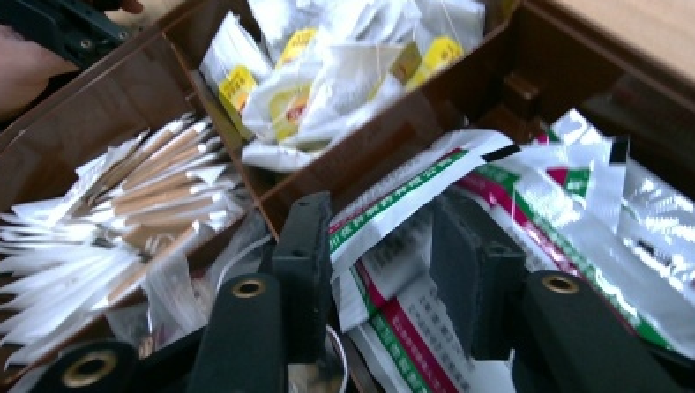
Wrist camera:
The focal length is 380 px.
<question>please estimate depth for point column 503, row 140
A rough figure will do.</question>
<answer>0.14 meters</answer>
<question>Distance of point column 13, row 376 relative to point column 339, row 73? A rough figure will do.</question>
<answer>0.17 meters</answer>
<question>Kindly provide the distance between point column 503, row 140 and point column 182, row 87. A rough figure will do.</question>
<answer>0.18 meters</answer>
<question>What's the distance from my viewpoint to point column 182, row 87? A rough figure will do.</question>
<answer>0.23 meters</answer>
